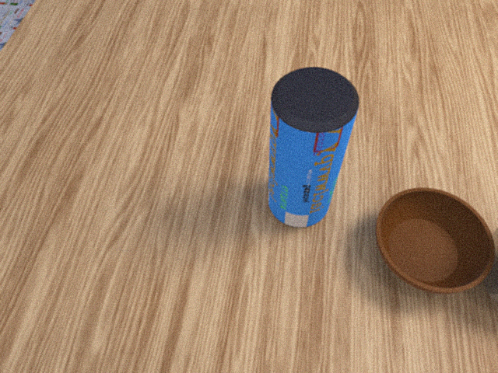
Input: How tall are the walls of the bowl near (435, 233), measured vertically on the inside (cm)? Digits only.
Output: 2.5
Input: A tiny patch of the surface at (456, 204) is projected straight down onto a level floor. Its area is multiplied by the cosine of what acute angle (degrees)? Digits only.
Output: 78
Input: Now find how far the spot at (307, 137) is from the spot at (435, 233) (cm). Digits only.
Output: 16.3
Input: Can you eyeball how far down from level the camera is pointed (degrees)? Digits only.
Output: 58
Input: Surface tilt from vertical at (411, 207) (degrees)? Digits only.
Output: 35
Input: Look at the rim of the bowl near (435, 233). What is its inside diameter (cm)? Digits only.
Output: 7.9
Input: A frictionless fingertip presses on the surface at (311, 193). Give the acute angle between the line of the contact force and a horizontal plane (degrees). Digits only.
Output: 0
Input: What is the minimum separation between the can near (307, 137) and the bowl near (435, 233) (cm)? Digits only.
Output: 3.8
